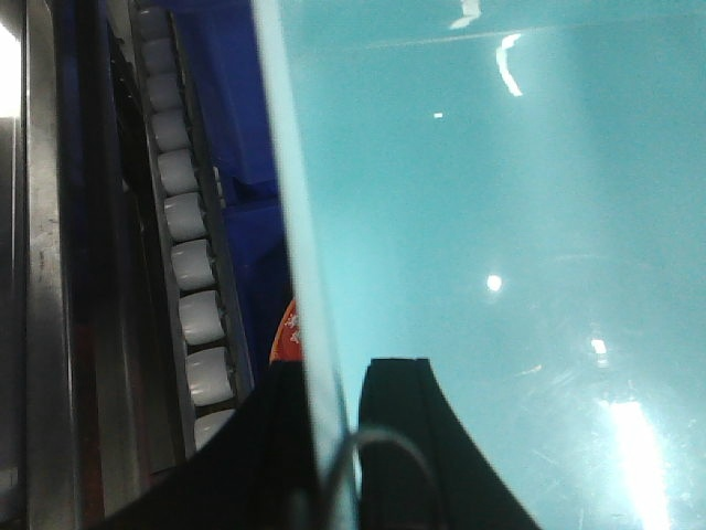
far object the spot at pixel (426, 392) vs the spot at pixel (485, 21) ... The spot at pixel (485, 21)
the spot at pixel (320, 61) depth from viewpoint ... 21.7 centimetres
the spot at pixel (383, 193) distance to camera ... 21.0 centimetres
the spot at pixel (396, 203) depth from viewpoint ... 20.9 centimetres
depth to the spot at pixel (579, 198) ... 20.9 centimetres
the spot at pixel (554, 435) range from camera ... 18.8 centimetres
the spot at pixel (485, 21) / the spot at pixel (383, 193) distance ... 8.0 centimetres
